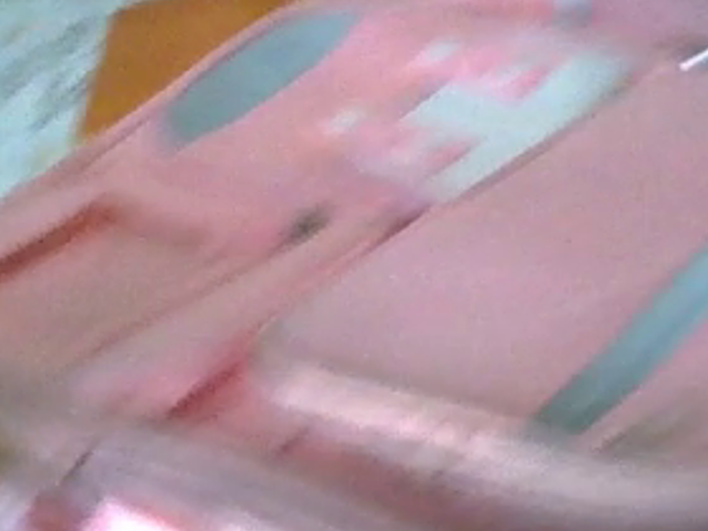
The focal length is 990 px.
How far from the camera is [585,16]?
0.431 metres

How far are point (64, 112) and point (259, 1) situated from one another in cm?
13.1

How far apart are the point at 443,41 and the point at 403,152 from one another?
0.276ft

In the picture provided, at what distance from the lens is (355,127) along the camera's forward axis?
0.379 m

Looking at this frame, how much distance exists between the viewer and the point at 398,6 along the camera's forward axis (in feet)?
1.495

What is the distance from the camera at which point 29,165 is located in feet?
1.878

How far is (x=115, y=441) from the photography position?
219 millimetres

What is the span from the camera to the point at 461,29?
42.4cm

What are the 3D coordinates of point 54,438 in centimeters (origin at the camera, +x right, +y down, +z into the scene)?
(-6.8, 4.0, 22.8)

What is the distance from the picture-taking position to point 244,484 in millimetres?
194

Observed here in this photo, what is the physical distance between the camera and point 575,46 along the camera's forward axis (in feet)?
1.297

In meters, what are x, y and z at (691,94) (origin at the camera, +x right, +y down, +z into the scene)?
(0.119, -0.060, 0.343)

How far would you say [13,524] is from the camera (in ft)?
0.705

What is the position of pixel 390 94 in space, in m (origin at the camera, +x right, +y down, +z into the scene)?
(0.015, -0.066, 0.394)
